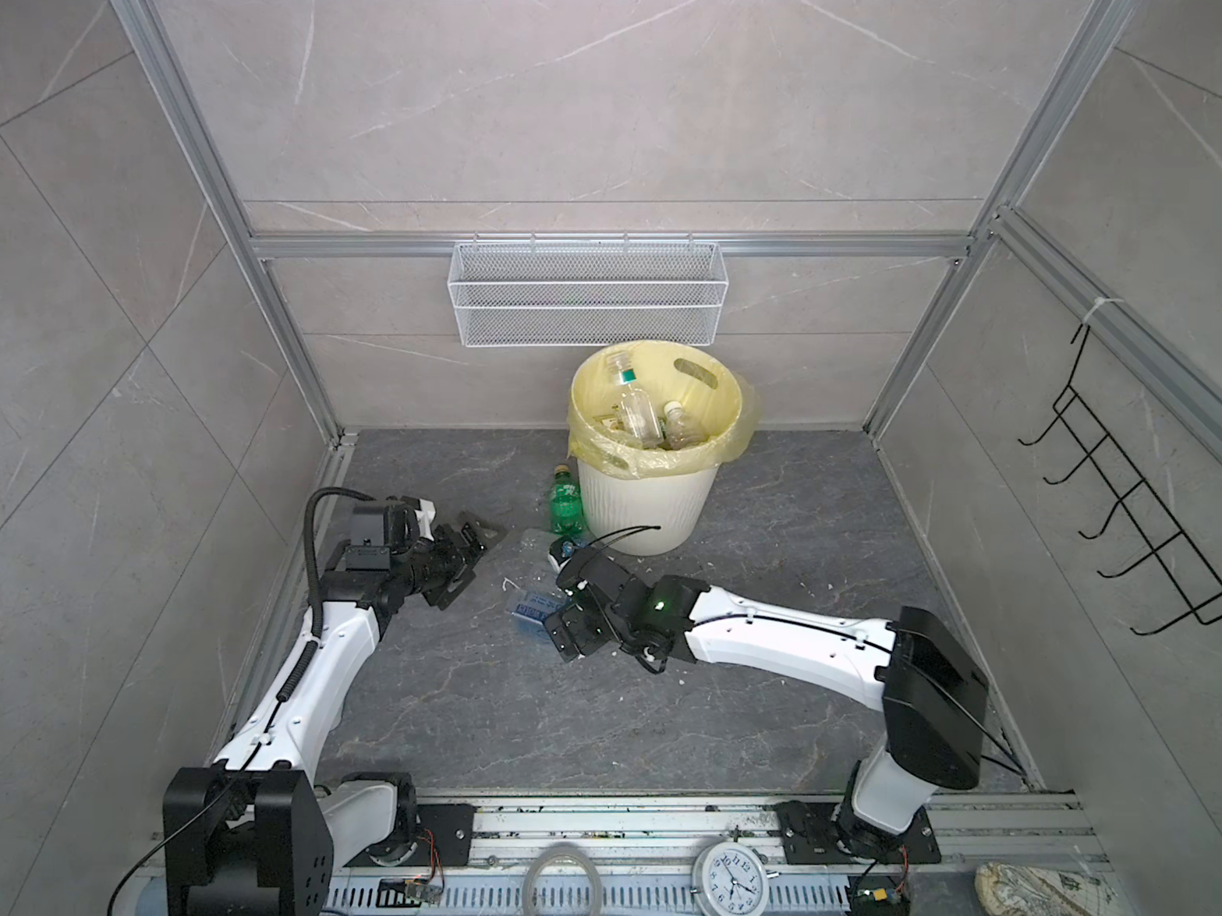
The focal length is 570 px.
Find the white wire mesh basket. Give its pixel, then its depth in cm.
(485, 298), 90.8 cm
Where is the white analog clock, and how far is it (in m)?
(731, 877), 0.687 m
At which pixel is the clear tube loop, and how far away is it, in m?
(536, 864), 0.697 m
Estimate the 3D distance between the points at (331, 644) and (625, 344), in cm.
65.5
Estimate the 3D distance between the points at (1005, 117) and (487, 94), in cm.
73.4
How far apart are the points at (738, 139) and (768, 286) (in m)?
0.267
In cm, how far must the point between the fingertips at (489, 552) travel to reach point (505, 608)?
13.3
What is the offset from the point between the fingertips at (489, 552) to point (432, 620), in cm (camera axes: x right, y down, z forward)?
-11.4, 13.0, 12.1
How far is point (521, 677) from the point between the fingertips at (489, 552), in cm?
21.7
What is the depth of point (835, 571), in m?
1.015
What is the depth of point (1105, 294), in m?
0.723
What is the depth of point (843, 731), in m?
0.843
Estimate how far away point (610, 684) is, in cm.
88.1
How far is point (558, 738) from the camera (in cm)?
83.1
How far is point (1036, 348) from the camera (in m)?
0.862
